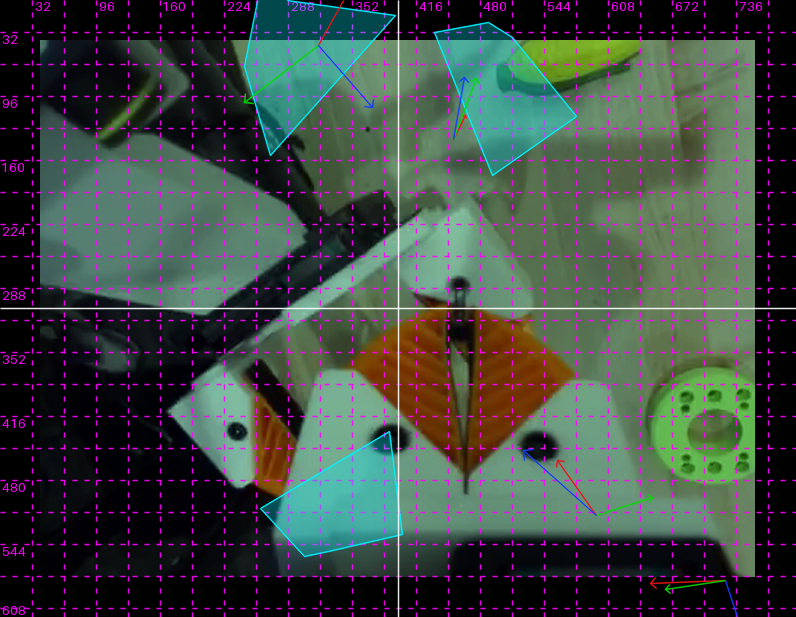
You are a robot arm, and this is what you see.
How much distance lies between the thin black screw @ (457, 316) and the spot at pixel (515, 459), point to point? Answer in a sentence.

The distance separating the thin black screw @ (457, 316) and the spot at pixel (515, 459) is roughly 2.5 inches.

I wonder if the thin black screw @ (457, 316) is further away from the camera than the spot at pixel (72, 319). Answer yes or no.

no

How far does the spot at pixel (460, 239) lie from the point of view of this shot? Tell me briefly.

The depth of the spot at pixel (460, 239) is 8.6 inches.

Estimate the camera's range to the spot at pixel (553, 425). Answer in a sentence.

Looking through the camera, the spot at pixel (553, 425) is about 5.6 inches away.

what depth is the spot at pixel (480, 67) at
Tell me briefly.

The depth of the spot at pixel (480, 67) is 14.3 inches.

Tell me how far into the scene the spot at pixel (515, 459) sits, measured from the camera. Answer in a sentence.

Seen from the camera, the spot at pixel (515, 459) lies at a depth of 5.2 inches.

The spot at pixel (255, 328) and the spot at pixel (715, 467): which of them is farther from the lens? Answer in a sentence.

Comparing the spot at pixel (715, 467) and the spot at pixel (255, 328), the more distant object is the spot at pixel (715, 467).

